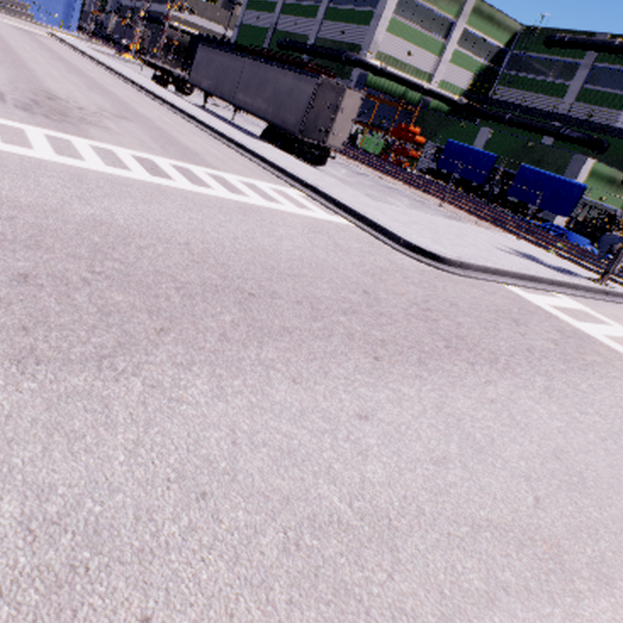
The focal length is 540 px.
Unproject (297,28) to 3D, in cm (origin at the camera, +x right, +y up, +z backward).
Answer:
(-145, 2805, -5123)

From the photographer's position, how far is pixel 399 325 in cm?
871

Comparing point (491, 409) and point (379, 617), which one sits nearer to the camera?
point (379, 617)

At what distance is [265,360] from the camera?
5.91 metres

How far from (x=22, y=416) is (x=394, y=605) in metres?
2.75

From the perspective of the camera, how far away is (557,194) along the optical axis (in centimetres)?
3140

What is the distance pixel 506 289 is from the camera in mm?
14410

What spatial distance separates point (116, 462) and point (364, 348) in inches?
163

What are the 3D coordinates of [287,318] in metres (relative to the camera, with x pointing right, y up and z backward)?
(-0.36, -0.05, -7.21)

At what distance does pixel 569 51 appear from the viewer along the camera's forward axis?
48251 mm

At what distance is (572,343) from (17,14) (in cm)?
8025

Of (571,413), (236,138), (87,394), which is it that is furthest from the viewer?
(236,138)

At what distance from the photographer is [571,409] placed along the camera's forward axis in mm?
8234

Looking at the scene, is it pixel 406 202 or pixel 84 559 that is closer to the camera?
pixel 84 559

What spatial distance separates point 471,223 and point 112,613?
23476 millimetres

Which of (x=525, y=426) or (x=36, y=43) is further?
(x=36, y=43)

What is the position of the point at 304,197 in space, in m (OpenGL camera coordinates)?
(-0.28, 3.46, -16.07)

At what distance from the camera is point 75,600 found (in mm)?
2784

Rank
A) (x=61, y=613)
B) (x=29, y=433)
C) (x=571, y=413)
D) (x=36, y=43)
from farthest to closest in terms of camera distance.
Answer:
(x=36, y=43)
(x=571, y=413)
(x=29, y=433)
(x=61, y=613)

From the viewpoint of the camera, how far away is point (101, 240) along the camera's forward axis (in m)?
7.10

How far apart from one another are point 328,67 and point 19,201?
4085cm

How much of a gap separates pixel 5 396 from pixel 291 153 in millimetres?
22852

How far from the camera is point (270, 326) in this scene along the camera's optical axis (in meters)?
6.76
